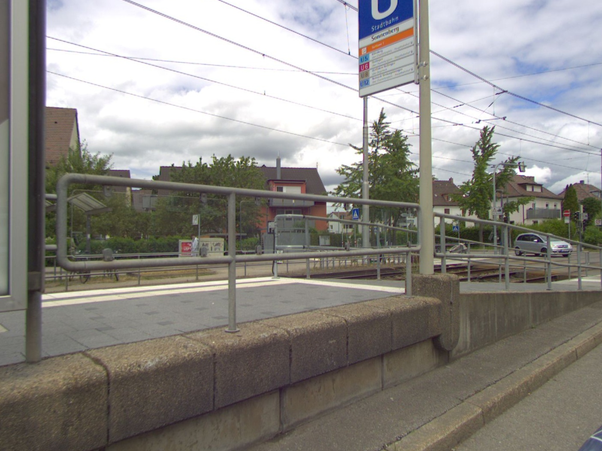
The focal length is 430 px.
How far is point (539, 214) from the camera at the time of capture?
65.5 metres

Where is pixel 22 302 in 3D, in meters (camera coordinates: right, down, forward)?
(-6.29, 1.68, 9.10)

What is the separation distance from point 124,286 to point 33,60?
35.7ft

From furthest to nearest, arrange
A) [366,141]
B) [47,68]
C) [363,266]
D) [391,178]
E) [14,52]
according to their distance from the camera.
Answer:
[391,178] > [366,141] > [363,266] > [47,68] > [14,52]

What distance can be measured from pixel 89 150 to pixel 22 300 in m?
19.6

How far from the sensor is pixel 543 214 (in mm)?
65375

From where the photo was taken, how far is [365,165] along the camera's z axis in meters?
21.5

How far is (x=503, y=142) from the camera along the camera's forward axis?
4921cm

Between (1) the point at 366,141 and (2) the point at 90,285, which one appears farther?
(1) the point at 366,141

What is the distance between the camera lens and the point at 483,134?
1946 inches

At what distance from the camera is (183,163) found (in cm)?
3335

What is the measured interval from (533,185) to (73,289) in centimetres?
7268

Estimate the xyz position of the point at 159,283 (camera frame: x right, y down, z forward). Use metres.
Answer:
(-4.17, 1.65, 12.23)

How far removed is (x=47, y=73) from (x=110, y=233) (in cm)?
2556

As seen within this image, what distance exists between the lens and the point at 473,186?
156 feet

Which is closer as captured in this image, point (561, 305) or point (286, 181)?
point (561, 305)

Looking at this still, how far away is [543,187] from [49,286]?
75.5 m

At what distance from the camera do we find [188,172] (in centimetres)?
3326

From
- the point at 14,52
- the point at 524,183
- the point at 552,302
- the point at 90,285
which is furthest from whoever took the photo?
the point at 524,183

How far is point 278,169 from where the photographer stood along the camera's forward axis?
49928mm

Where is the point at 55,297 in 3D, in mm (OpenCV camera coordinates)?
(-5855, 1641, 9634)

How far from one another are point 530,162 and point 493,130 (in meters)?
19.6

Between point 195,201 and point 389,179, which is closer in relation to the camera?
point 195,201
